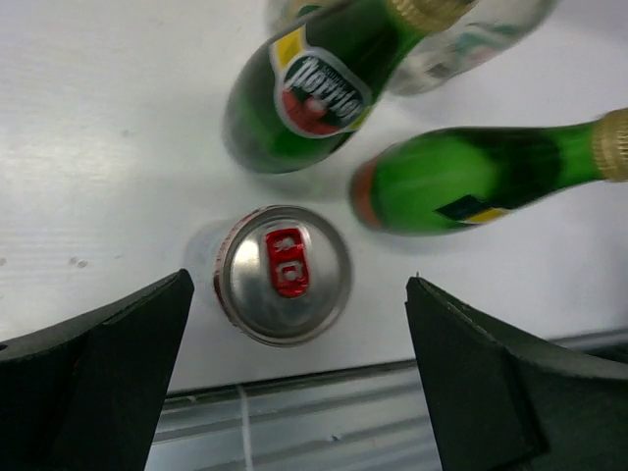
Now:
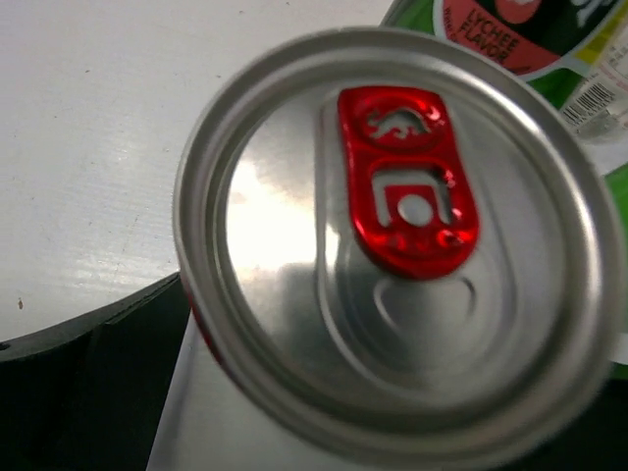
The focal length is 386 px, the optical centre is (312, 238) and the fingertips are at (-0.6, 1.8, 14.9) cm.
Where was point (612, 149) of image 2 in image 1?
[422, 100]
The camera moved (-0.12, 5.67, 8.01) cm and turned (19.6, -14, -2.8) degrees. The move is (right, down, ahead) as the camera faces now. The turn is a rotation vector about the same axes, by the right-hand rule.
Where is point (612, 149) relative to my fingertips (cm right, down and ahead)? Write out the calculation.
Match in image 1: (422, 100)
Lens distortion: small
Corrected for the turn = (422, 100) rotated by (-19.6, 14, 2.8) degrees = (528, 239)
Shift in y = 239 - 149 = 90 px
Pixels from centre = 239 - 238 = 1 px
Depth = (focal length × move down - pixels from centre × move ahead) / shift = (386 × 5.67 - 1 × 8.01) / 90 = (2188.62 - 8.01) / 90 = 2180.61 / 90 = 24.2 cm
Right of the camera ≈ 19.1 cm
Down from the camera ≈ -5.6 cm
From the fingertips = (right, down, depth) - fingertips = (19.1, -5.6, 24.2) - (-0.6, 1.8, 14.9) = (19.7, -7.4, 9.3) cm
Between the fingers? no
